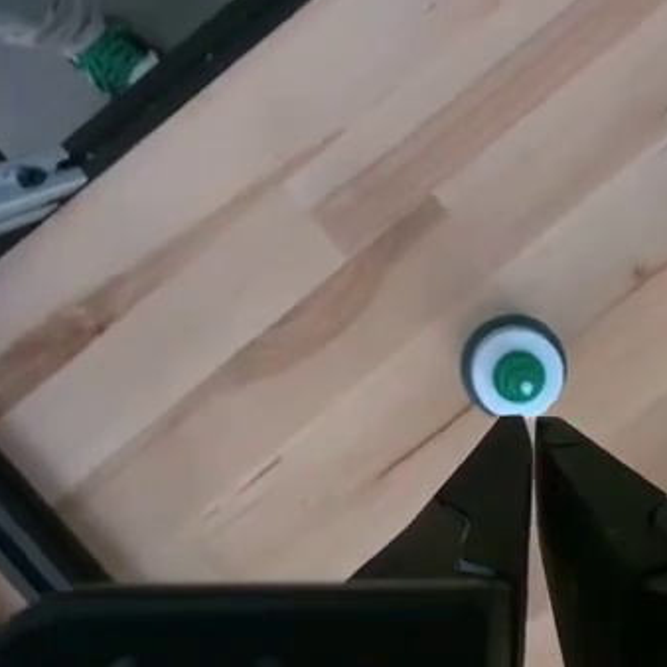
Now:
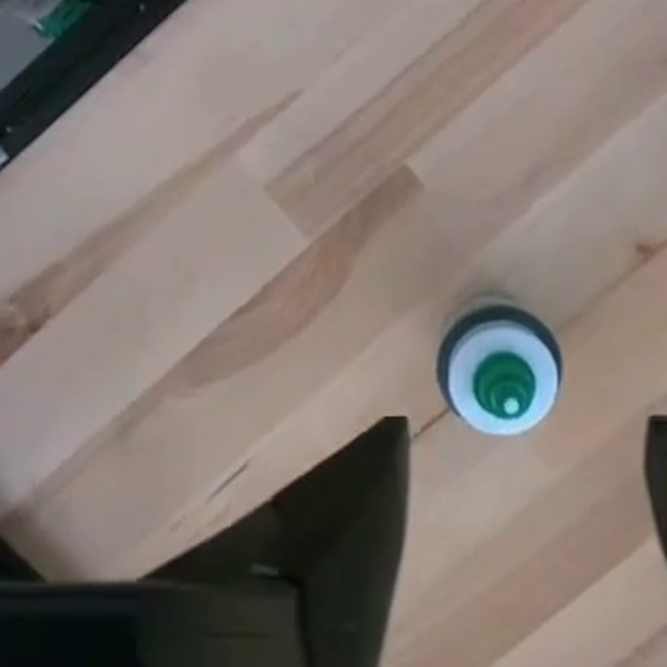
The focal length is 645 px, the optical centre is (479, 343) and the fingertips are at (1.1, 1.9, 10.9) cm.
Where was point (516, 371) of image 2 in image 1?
[529, 365]
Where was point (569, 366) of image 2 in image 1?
[572, 374]
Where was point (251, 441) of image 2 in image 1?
[287, 435]
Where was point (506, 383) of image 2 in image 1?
[521, 373]
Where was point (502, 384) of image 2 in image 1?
[518, 373]
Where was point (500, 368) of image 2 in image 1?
[516, 362]
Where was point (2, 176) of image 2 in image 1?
[80, 196]
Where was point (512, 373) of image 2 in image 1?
[526, 366]
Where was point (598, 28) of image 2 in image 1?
[604, 82]
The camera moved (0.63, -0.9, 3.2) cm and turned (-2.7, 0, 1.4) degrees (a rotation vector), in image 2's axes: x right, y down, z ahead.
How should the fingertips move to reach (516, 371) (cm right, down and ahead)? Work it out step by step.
Match in image 1: (529, 365)
Lens distortion: small
Corrected for the turn = (529, 365) rotated by (2.7, 0, -1.4) degrees = (529, 333)
Shift in y = 333 - 371 = -38 px
Pixels from centre = 333 - 343 = -10 px
Depth = (focal length · move down - pixels from centre · move ahead) / shift = (645 · (-0.9) - (-10) · 3.2) / (-38) = (-580.5 - (-32)) / (-38) = -548.5 / (-38) = 14.4 cm
Right of the camera = (x - centre x) · depth / focal length = (516 - 479) · 14.4 / 645 = 0.8 cm
Down from the camera = (y - centre y) · depth / focal length = (371 - 343) · 14.4 / 645 = 0.6 cm
From the fingertips = (right, down, depth) - fingertips = (0.8, 0.6, 14.4) - (1.1, 1.9, 10.9) = (-0.3, -1.3, 3.5) cm
Between the fingers? no
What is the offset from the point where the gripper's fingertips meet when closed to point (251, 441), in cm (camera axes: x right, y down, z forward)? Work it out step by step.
Match in image 1: (287, 435)
Lens distortion: small
Corrected for the turn = (287, 435) rotated by (2.7, 0, -1.4) degrees = (290, 409)
Shift in x = 290 - 251 = 39 px
Pixels from centre = 290 - 479 = -189 px
Depth = (focal length · move right - pixels from centre · move ahead) / shift = (645 · 0.63 - (-189) · 3.2) / 39 = (406.35 - (-604.8)) / 39 = 1011.15 / 39 = 25.9 cm
Right of the camera = (x - centre x) · depth / focal length = (251 - 479) · 25.9 / 645 = -9.2 cm
Down from the camera = (y - centre y) · depth / focal length = (441 - 343) · 25.9 / 645 = 3.9 cm
From the fingertips = (right, down, depth) - fingertips = (-9.2, 3.9, 25.9) - (1.1, 1.9, 10.9) = (-10.3, 2.0, 15.0) cm
Between the fingers? no
